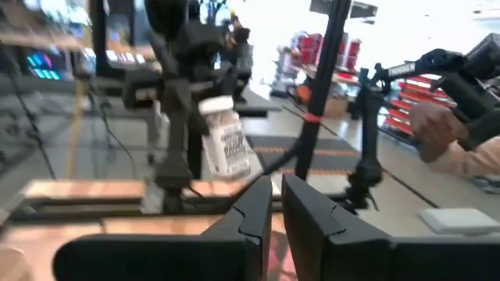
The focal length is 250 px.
Prompt: Which side of the lid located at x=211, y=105 is its far side from the gripper, left or right, as the camera sees it?
Response: left

Prompt: Sideways bump of the lid with the gripper: trailing edge is left or right, camera view?
Response: right

